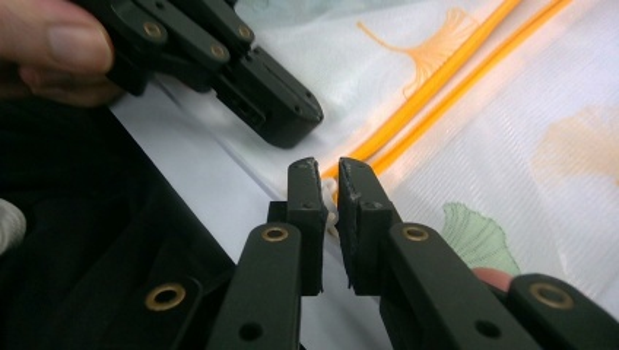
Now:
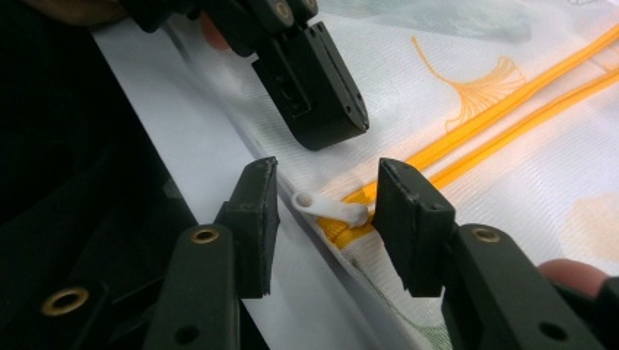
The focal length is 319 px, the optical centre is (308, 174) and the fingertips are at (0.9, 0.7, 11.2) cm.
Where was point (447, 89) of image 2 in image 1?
[401, 58]
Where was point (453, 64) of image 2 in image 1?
[403, 33]
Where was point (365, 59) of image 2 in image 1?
[321, 55]
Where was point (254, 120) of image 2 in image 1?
[235, 138]
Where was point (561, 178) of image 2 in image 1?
[531, 106]
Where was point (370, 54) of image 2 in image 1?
[324, 50]
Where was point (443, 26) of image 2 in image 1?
[388, 1]
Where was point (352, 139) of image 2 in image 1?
[315, 130]
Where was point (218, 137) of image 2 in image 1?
[212, 159]
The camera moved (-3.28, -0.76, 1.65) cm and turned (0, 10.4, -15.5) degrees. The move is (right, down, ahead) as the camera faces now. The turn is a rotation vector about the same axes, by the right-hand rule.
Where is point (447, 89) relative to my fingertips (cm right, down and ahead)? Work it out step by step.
In image 1: (401, 58)
Lens distortion: small
With the camera's turn undone = (401, 58) rotated by (0, -10.4, 15.5) degrees = (367, 83)
Shift in x = 367 - 447 = -80 px
Pixels from centre = 367 - 308 = 59 px
Depth = (focal length * move right - pixels from centre * move ahead) / shift = (319 * (-3.28) - 59 * 1.65) / (-80) = (-1046.32 - 97.35) / (-80) = -1143.67 / (-80) = 14.3 cm
Right of the camera = (x - centre x) * depth / focal length = (447 - 308) * 14.3 / 319 = 6.2 cm
Down from the camera = (y - centre y) * depth / focal length = (89 - 174) * 14.3 / 319 = -3.8 cm
From the fingertips = (right, down, depth) - fingertips = (6.2, -3.8, 14.3) - (0.9, 0.7, 11.2) = (5.3, -4.5, 3.1) cm
Would the fingertips close on that exact spot? no
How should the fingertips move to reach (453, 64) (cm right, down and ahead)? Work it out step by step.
In image 1: (403, 33)
Lens distortion: small
With the camera's turn undone = (403, 33) rotated by (0, -10.4, 15.5) degrees = (375, 61)
Shift in x = 375 - 453 = -78 px
Pixels from centre = 375 - 308 = 67 px
Depth = (focal length * move right - pixels from centre * move ahead) / shift = (319 * (-3.28) - 67 * 1.65) / (-78) = (-1046.32 - 110.55) / (-78) = -1156.87 / (-78) = 14.8 cm
Right of the camera = (x - centre x) * depth / focal length = (453 - 308) * 14.8 / 319 = 6.7 cm
Down from the camera = (y - centre y) * depth / focal length = (64 - 174) * 14.8 / 319 = -5.1 cm
From the fingertips = (right, down, depth) - fingertips = (6.7, -5.1, 14.8) - (0.9, 0.7, 11.2) = (5.8, -5.8, 3.6) cm
Would the fingertips close on that exact spot? no
